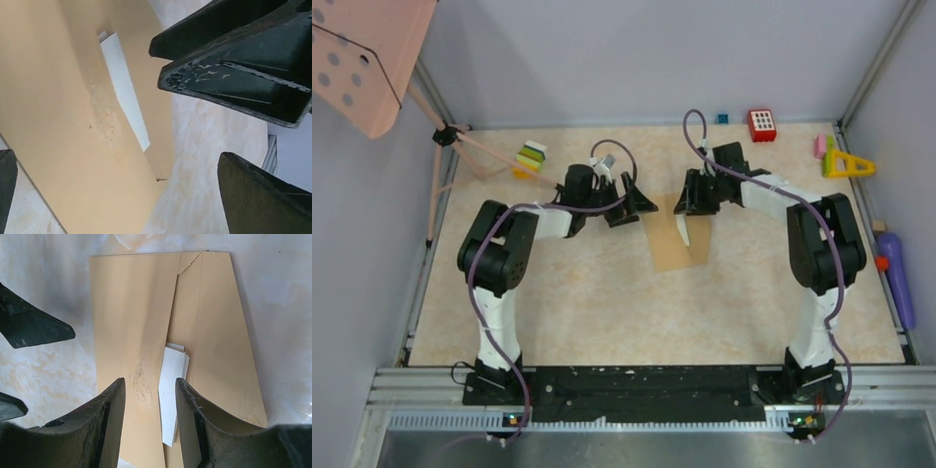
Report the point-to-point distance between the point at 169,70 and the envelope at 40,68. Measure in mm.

69 mm.

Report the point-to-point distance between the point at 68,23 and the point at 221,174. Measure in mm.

118 mm.

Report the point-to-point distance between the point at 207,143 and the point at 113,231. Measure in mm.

200 mm.

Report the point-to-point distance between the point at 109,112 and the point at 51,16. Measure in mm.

79 mm.

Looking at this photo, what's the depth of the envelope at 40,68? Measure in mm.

179 mm.

